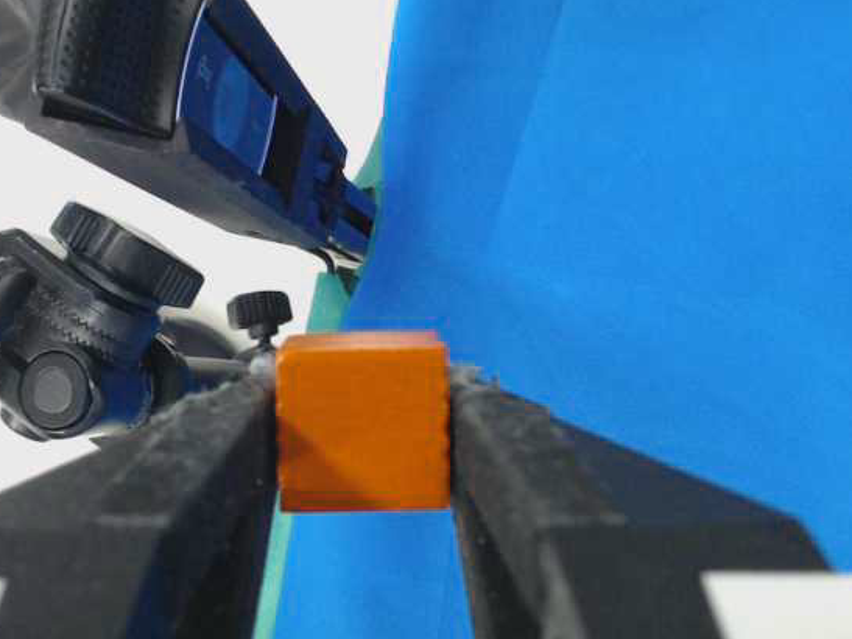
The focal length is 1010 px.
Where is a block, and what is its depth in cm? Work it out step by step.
Position in the image: (362, 421)
Endpoints: (278, 422), (449, 422)
Apparent size = 449 - 278 = 171 px
Physical size ≈ 2.3 cm
Depth = focal length × physical size / apparent size = 1010 × 2.3 / 171 = 13.6 cm
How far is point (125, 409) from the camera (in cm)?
28.6
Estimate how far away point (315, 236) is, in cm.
29.3
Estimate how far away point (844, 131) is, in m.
0.372
